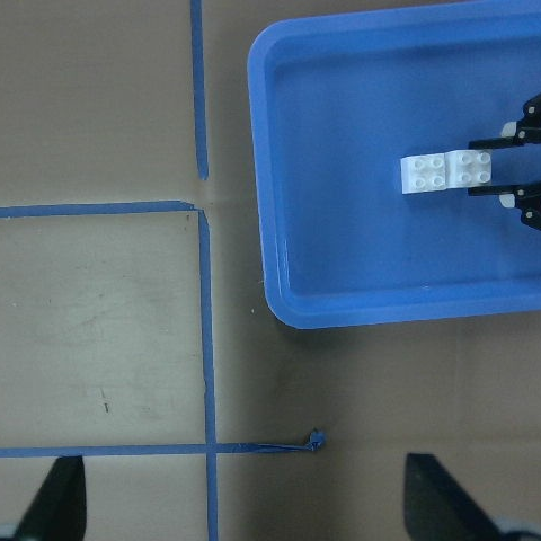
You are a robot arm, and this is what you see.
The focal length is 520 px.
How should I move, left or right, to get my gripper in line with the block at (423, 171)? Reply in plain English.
In the photo, the block at (423, 171) is found to the right of the gripper.
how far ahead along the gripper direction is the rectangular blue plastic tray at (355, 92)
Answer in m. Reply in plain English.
Ignoring sideways offset, the rectangular blue plastic tray at (355, 92) is ahead of the fingertips along the tool axis by 0.335 m.
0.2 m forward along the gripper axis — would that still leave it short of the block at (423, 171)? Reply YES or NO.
YES
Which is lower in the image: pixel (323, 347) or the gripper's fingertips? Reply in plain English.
The gripper's fingertips are lower in the image.
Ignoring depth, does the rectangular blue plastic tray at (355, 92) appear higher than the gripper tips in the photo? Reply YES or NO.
YES.
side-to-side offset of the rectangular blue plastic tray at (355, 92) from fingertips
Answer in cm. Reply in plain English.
For the fingers to line up with the rectangular blue plastic tray at (355, 92), the hand should shift 11.9 cm right.
